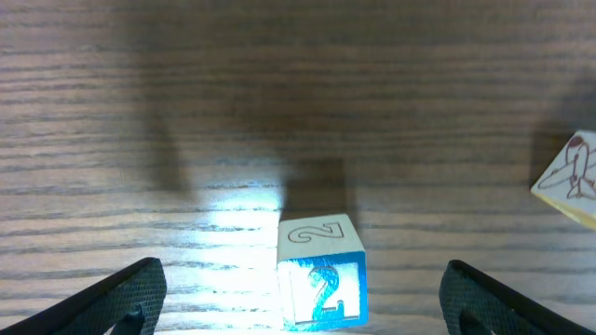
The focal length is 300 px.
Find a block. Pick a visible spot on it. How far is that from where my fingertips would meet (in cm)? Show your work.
Where the fingertips would meet: at (297, 274), depth ≈ 9.5 cm
Block: at (321, 261), depth ≈ 9.7 cm
Forward = object depth - fingertip depth = 9.7 - 9.5 = 0.2 cm
Right of the fingertips ≈ 0.8 cm
Down from the fingertips ≈ -0.4 cm
Total distance = √(forward² + right² + down²) = √(0.2² + 0.8² + (-0.4)²) = 0.9 cm
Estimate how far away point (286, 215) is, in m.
0.126
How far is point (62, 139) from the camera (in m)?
0.114
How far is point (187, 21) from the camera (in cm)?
10.7
